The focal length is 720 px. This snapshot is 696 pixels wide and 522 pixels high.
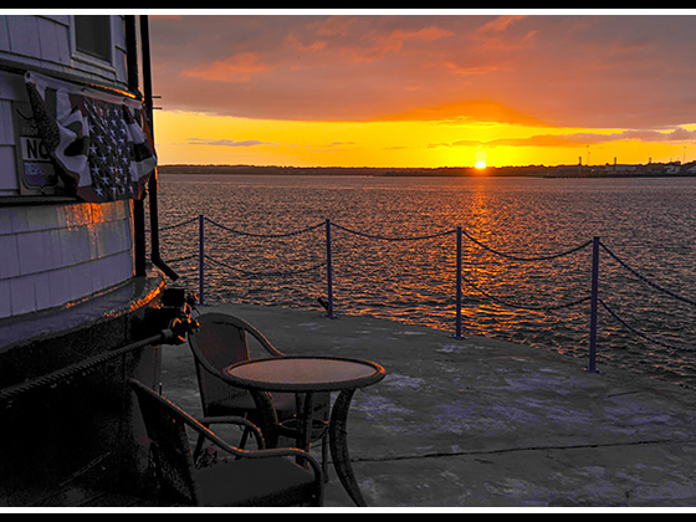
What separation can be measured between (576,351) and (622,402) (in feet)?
25.4

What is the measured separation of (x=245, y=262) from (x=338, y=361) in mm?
29235

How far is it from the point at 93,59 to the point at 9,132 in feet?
3.62

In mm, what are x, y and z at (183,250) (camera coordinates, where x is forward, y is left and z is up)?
(38954, 8871, 568)

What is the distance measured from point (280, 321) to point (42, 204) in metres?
6.56

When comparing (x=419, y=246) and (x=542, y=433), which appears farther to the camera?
(x=419, y=246)

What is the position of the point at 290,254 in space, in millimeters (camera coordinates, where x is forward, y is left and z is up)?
(38259, 3062, 361)

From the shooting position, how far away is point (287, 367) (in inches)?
192

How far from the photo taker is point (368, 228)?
61015mm

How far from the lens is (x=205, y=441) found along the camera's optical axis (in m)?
5.65

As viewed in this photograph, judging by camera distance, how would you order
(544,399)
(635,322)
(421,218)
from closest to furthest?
(544,399)
(635,322)
(421,218)

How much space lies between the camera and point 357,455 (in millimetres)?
5542

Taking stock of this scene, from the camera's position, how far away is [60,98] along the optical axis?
4.40 metres

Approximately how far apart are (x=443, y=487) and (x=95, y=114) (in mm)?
3428

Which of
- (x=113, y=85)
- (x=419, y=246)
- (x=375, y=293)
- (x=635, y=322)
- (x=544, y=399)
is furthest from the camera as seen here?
(x=419, y=246)

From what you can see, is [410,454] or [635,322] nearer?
[410,454]

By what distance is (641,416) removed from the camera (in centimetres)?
652

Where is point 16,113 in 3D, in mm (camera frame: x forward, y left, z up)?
(4121, 1882, 837)

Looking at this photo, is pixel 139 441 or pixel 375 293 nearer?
pixel 139 441

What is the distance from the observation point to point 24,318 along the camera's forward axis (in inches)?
164

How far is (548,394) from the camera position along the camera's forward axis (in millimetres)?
7175

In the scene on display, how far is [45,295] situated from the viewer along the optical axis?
438 cm

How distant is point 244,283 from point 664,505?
21.3m
